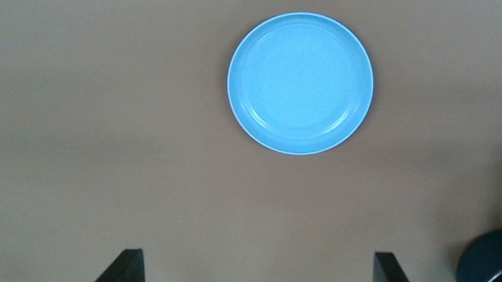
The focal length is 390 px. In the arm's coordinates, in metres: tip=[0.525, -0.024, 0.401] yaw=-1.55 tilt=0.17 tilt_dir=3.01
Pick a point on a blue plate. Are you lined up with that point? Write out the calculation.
Blue plate: at (300, 77)
Spot straight below the gripper: (284, 81)
Gap right in the image ~ 0.022 m
Gap up in the image ~ 0.006 m
Image right, in the arm's axes = (cos(yaw), sin(yaw)) = (cos(-1.55), sin(-1.55)) = (0.021, -1.000)
Image up, in the arm's axes = (-sin(yaw), cos(yaw)) = (1.000, 0.021)
Move = gap right * image right + gap up * image up = 0.022 * (0.021, -1.000) + 0.006 * (1.000, 0.021) = (0.006, -0.022) m
Goal = tip + move = (0.525, -0.024) + (0.006, -0.022) = (0.531, -0.046) m
Length of the move = sqrt(0.006**2 + (-0.022)**2) = 0.023 m
Lined up (within 0.02 m)? 0.023 >= 0.02, so no
